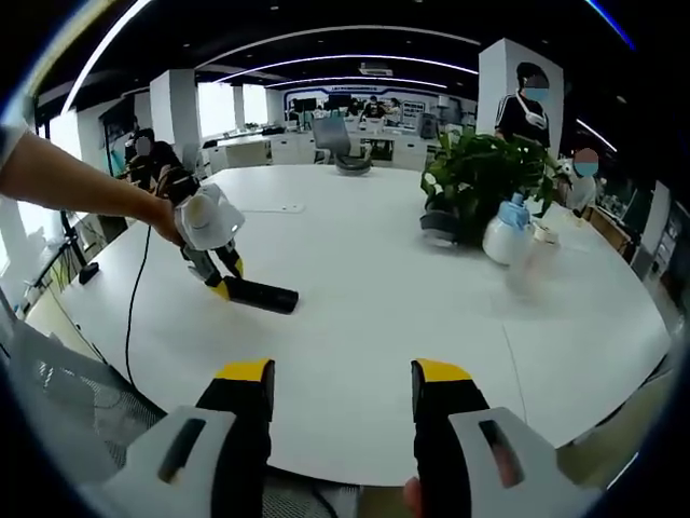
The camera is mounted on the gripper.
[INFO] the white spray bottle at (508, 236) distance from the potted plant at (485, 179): 0.14 meters
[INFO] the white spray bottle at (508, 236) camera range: 0.38 meters
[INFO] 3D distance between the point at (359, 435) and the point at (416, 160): 2.64 meters
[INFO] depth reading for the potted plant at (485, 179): 0.41 meters
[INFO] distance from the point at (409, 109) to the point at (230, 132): 4.18 meters
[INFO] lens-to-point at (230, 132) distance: 4.22 meters
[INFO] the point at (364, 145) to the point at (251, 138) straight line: 1.79 meters
